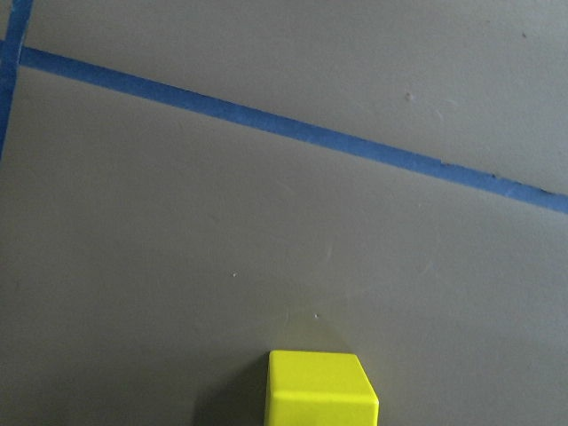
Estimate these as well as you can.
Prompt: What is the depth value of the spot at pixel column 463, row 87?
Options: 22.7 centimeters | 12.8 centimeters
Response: 22.7 centimeters

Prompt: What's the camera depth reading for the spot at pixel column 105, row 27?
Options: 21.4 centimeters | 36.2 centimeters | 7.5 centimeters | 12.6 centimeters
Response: 21.4 centimeters

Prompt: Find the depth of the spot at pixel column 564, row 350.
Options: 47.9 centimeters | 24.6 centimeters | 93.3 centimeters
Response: 24.6 centimeters

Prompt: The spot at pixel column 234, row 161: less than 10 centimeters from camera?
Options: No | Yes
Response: No

